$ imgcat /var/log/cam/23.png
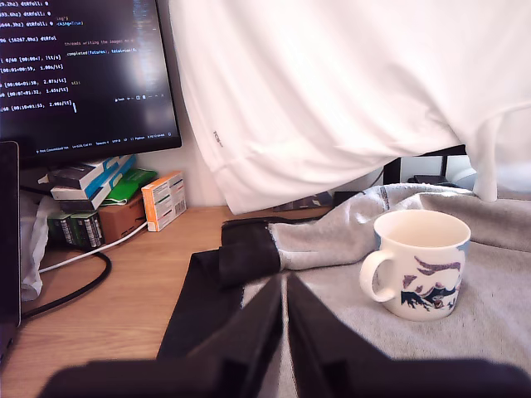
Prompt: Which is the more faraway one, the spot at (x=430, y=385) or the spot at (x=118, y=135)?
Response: That would be the spot at (x=118, y=135).

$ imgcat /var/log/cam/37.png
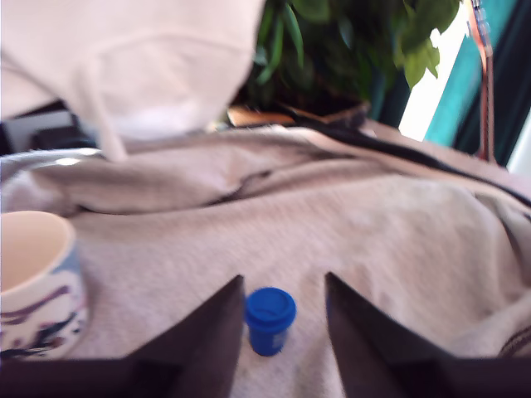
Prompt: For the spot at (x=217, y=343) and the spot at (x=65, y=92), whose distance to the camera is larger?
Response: That's the spot at (x=65, y=92).

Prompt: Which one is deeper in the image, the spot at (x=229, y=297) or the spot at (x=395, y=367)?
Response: I'd go with the spot at (x=229, y=297).

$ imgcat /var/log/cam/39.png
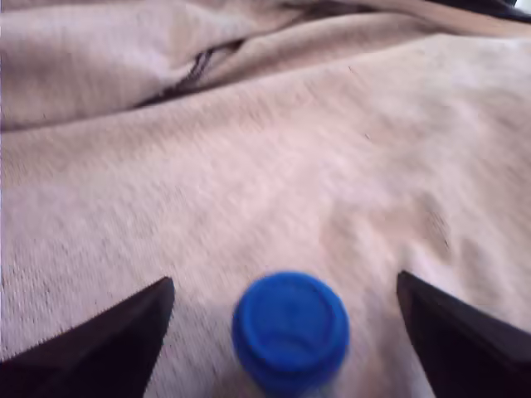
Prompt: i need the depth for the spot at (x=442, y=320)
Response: Roughly 10.2 cm.

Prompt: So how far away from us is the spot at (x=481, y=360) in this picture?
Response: Roughly 8.6 cm from the viewpoint.

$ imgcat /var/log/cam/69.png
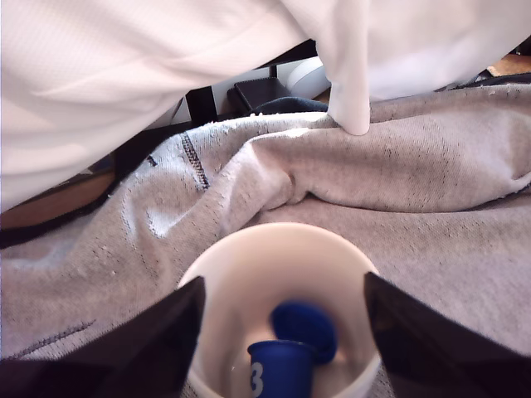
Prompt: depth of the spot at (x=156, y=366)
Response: I'd estimate 9.4 cm.

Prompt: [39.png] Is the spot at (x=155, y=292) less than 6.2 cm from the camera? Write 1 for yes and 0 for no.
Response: 0

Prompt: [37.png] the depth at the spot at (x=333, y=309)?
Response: It's 11.3 cm away.

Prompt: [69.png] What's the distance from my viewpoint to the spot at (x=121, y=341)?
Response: 8.7 cm.

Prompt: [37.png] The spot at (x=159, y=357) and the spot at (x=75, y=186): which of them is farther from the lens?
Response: It would be the spot at (x=75, y=186).

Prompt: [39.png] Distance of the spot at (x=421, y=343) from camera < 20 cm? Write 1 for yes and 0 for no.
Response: 1

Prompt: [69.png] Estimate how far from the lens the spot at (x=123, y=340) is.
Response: Maybe 8.8 cm.

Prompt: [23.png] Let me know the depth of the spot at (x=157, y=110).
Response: Roughly 61.0 cm.

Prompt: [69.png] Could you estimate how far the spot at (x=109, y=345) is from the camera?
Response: It's about 8.6 cm away.

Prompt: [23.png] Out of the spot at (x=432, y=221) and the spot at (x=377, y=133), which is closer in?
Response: The nearer one is the spot at (x=432, y=221).

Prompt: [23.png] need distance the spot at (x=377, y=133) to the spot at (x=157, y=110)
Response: Best guess: 34.6 cm.

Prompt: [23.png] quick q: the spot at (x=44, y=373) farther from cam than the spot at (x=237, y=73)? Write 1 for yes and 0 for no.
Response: 0

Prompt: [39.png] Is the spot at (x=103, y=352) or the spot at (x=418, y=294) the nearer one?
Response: The closer one is the spot at (x=103, y=352).

